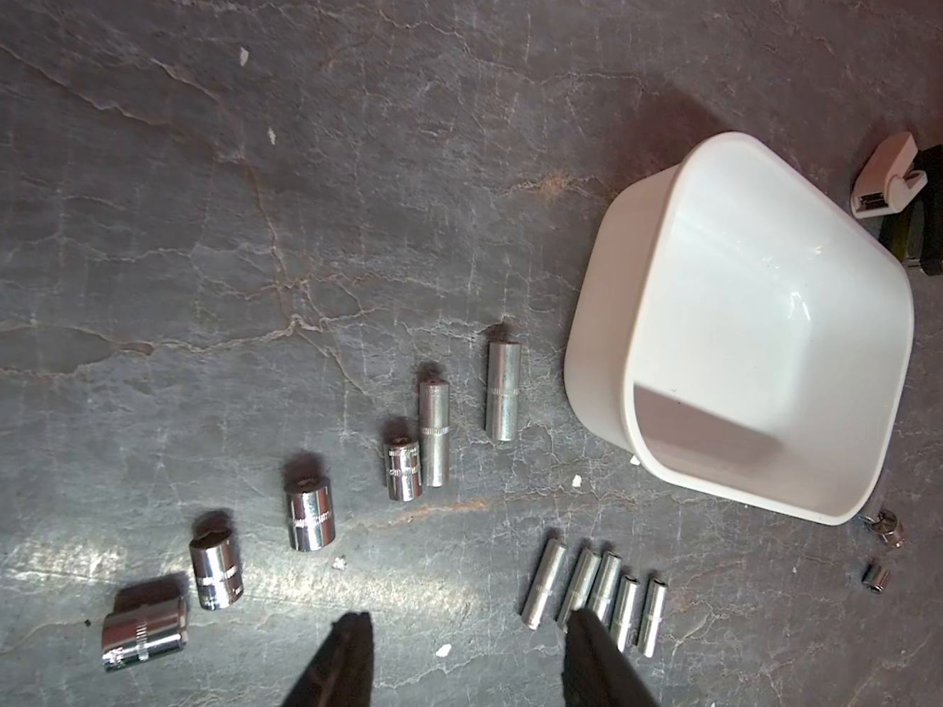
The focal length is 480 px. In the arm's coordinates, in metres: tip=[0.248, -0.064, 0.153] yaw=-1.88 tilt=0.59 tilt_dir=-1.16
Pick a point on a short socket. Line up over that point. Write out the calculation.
Short socket: pixel (308, 492)
Going straight down, the gripper lands at: (327, 451)
Offset right in the picture: about -0.011 m
Offset up in the picture: about -0.011 m
Picture right, in the arm's axes = (cos(yaw), sin(yaw)) = (cos(-1.88), sin(-1.88)) = (-0.304, -0.953)
Picture up, in the arm's axes = (-sin(yaw), cos(yaw)) = (0.953, -0.304)
Move = offset right * picture right + offset up * picture up = -0.011 * (-0.304, -0.953) + (-0.011) * (0.953, -0.304) = (-0.007, 0.014) m
Target = tip + move = (0.248, -0.064) + (-0.007, 0.014) = (0.241, -0.050) m
Length of the move = sqrt((-0.007)^2 + 0.014^2) = 0.016 m
Already lined up (within 0.02 m)? 0.016 < 0.02, so yes
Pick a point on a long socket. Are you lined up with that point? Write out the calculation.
Long socket: pixel (554, 554)
Going straight down, the gripper lands at: (327, 451)
Offset right in the picture: about 0.126 m
Offset up in the picture: about -0.071 m
Picture right, in the arm's axes = (cos(yaw), sin(yaw)) = (cos(-1.88), sin(-1.88)) = (-0.304, -0.953)
Picture up, in the arm's axes = (-sin(yaw), cos(yaw)) = (0.953, -0.304)
Move = offset right * picture right + offset up * picture up = 0.126 * (-0.304, -0.953) + (-0.071) * (0.953, -0.304) = (-0.106, -0.098) m
Target = tip + move = (0.248, -0.064) + (-0.106, -0.098) = (0.142, -0.162) m
Length of the move = sqrt((-0.106)^2 + (-0.098)^2) = 0.144 m
Lined up (within 0.02 m)? 0.144 >= 0.02, so no
